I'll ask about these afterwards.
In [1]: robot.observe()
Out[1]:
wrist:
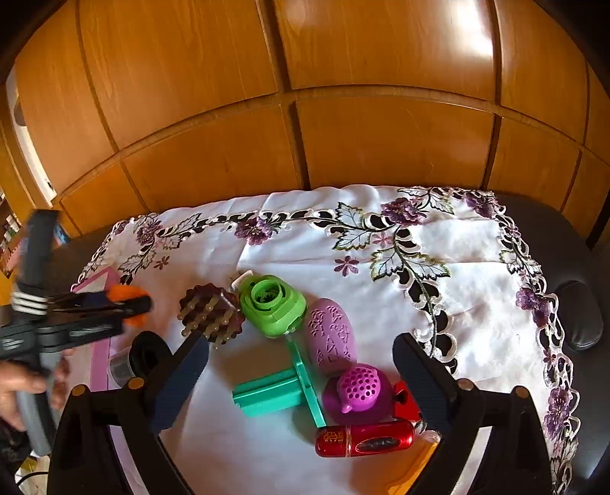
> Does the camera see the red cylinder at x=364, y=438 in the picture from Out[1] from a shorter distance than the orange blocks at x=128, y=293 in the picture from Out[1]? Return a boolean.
True
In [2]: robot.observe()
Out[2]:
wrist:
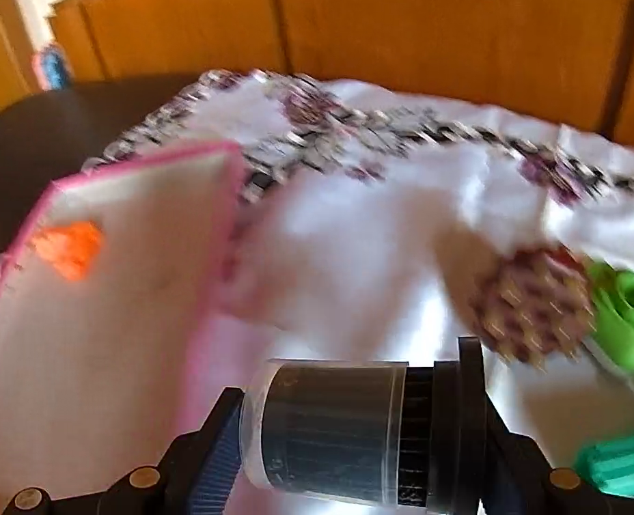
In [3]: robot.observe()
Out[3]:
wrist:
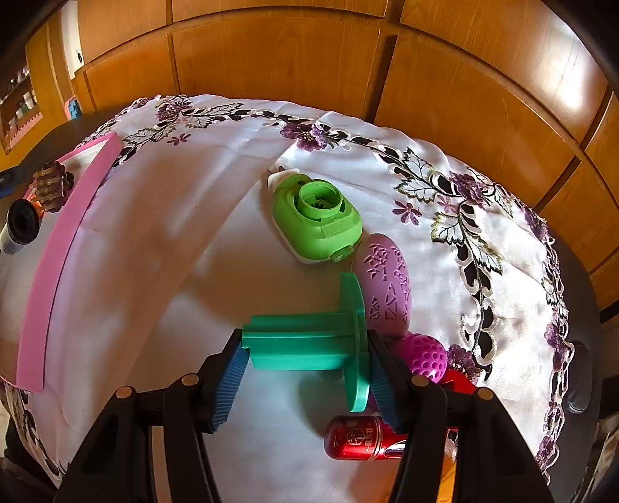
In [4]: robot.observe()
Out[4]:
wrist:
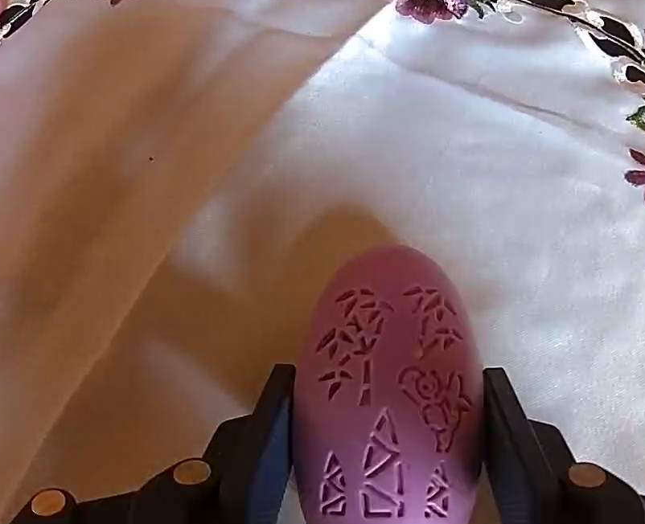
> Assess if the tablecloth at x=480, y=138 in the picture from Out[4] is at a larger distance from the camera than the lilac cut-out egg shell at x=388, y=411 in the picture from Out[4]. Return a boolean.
True
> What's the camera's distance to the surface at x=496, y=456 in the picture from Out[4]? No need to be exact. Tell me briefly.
About 0.09 m.
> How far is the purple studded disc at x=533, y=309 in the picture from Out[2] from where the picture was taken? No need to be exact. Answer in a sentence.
The depth is 0.18 m.
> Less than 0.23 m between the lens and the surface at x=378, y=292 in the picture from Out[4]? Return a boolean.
True
